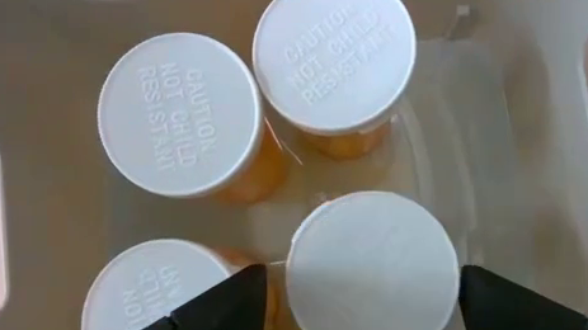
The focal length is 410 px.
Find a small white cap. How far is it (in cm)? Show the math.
Location: (335, 34)
Opposite edges: (253, 59), (414, 59)
Size in the image = 414 − 253 = 161 px
Real size ≈ 4.1 cm
Depth = focal length × real size ÷ size in the image = 410 × 4.1 ÷ 161 = 10.4 cm
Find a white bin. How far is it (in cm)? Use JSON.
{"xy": [499, 166], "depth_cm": 16.6}
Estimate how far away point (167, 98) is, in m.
0.103
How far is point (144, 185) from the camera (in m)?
0.103
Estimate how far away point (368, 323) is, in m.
0.096
